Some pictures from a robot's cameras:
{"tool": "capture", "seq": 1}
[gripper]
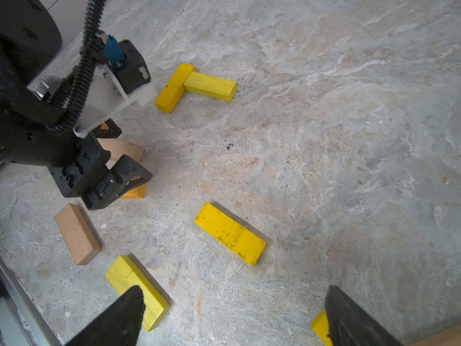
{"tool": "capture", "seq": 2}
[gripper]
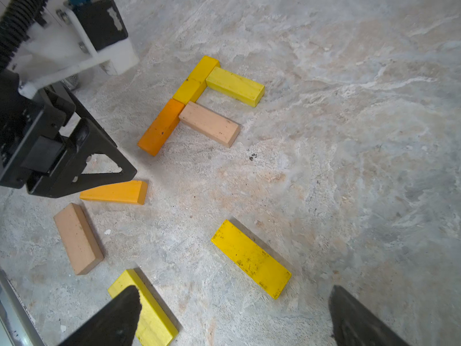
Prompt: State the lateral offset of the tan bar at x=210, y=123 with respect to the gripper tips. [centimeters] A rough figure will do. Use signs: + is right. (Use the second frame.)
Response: -3

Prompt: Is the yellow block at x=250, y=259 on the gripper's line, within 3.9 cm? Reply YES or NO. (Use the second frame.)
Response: NO

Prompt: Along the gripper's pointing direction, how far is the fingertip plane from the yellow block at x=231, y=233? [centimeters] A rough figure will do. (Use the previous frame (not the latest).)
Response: 13

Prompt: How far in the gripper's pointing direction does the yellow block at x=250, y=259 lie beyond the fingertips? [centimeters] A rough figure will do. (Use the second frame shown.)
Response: 9

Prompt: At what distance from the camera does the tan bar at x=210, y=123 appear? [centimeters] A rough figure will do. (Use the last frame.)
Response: 28

